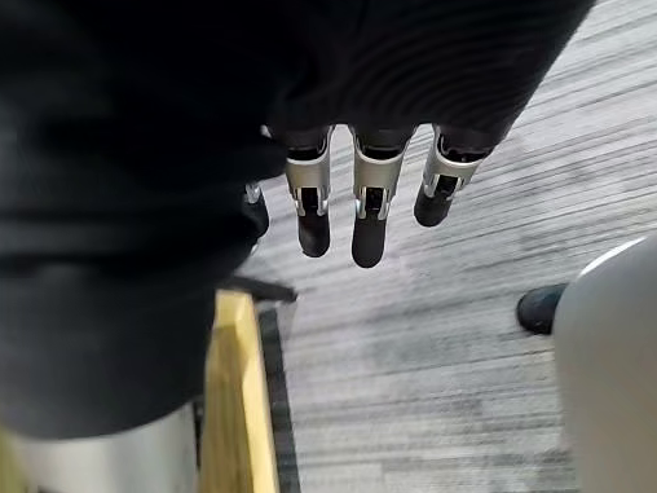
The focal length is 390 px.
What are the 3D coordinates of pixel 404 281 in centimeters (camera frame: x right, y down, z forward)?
(11.5, 5.3, 58.6)

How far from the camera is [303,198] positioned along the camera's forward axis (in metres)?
0.140

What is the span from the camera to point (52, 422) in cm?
5.4

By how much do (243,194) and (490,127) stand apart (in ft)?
0.169

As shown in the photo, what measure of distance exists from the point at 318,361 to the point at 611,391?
1.727 feet

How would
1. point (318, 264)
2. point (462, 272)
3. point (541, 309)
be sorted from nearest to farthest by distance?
1. point (541, 309)
2. point (462, 272)
3. point (318, 264)

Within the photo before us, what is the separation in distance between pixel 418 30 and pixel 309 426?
636 millimetres

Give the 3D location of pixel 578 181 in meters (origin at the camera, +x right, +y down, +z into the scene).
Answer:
(0.334, -0.086, 0.518)

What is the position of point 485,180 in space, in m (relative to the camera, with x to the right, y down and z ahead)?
(0.228, -0.095, 0.567)

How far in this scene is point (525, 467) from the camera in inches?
18.78

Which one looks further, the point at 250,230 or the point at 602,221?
the point at 602,221

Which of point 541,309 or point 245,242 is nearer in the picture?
point 245,242

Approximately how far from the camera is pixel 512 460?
48.4 cm

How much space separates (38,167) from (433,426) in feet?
1.906

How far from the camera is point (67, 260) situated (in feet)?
0.156

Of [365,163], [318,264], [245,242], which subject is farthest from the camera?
[318,264]

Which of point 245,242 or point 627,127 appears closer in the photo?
point 245,242

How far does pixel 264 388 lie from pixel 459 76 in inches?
21.68

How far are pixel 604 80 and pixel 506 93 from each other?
60.9cm

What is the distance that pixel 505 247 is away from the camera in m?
0.538

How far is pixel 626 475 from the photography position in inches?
4.45

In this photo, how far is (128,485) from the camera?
5.9cm

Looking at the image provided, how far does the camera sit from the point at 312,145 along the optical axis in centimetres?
11.0
